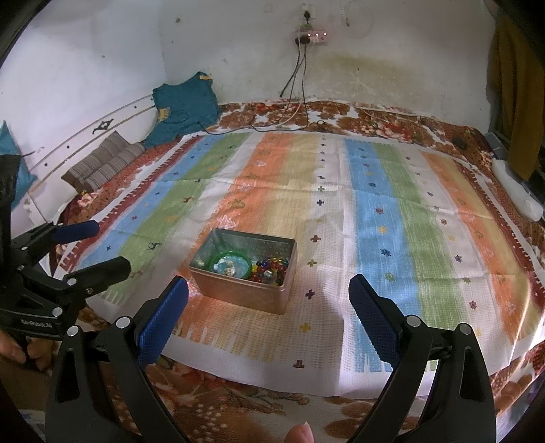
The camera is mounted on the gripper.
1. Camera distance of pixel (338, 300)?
Roughly 27.9 cm.
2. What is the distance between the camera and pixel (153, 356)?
Roughly 6.4 cm.
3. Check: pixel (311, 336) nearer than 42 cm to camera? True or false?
True.
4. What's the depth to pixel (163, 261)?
Roughly 35.3 cm.
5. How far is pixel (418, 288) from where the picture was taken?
Roughly 27.7 cm.
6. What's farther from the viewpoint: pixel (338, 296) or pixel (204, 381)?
Pixel (338, 296).
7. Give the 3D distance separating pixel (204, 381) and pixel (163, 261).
Roughly 23.9 cm.
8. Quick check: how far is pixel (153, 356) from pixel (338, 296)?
Roughly 26.8 cm.
